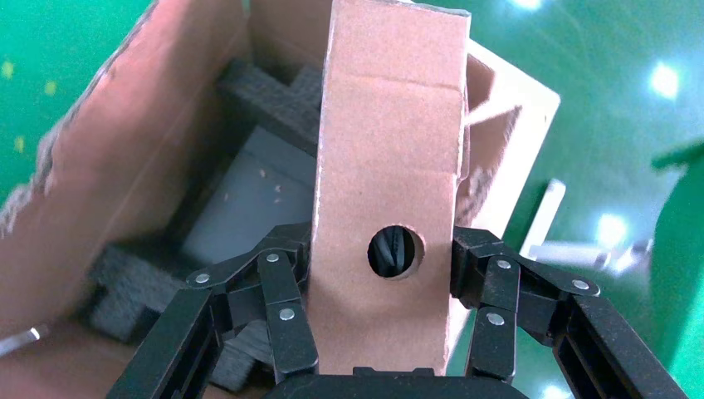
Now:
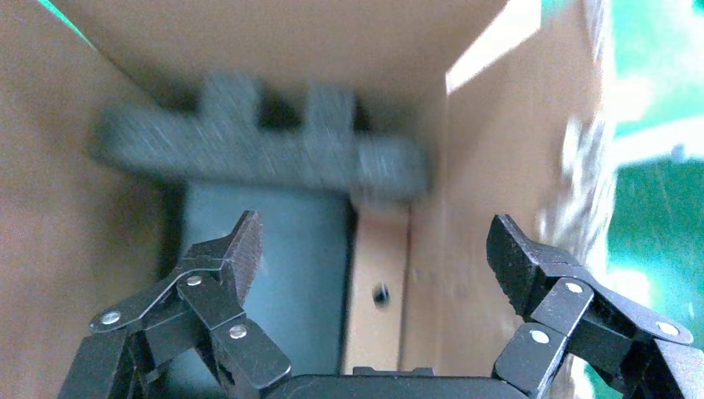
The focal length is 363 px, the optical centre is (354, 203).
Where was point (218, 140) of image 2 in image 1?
[293, 104]
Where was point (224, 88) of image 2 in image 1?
[309, 76]
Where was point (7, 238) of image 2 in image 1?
[171, 104]
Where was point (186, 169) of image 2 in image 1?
[267, 112]
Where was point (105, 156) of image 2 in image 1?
[223, 83]
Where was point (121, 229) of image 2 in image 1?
[206, 131]
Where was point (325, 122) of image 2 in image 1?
hidden
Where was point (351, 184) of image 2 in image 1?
hidden
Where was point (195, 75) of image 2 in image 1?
[295, 60]
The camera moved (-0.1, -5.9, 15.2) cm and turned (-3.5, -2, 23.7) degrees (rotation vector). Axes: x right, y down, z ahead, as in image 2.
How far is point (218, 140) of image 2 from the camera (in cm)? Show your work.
In image 1: (293, 104)
Lens distortion: small
Without the rotation = (293, 104) rotated by (3.5, 2, -23.7) degrees = (265, 112)
Disparity in x = 265 - 218 = 47 px
Pixels from centre = 265 - 354 = -89 px
Depth = (focal length · move right - pixels from centre · move ahead) / disparity = (363 · (-0.1) - (-89) · 15.2) / 47 = (-36.3 - (-1352.8)) / 47 = 1316.5 / 47 = 28.0 cm
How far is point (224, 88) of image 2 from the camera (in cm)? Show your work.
In image 1: (309, 76)
Lens distortion: small
Without the rotation = (309, 76) rotated by (3.5, 2, -23.7) degrees = (268, 79)
Disparity in x = 268 - 224 = 44 px
Pixels from centre = 268 - 354 = -86 px
Depth = (focal length · move right - pixels from centre · move ahead) / disparity = (363 · (-0.1) - (-86) · 15.2) / 44 = (-36.3 - (-1307.2)) / 44 = 1270.9 / 44 = 28.9 cm
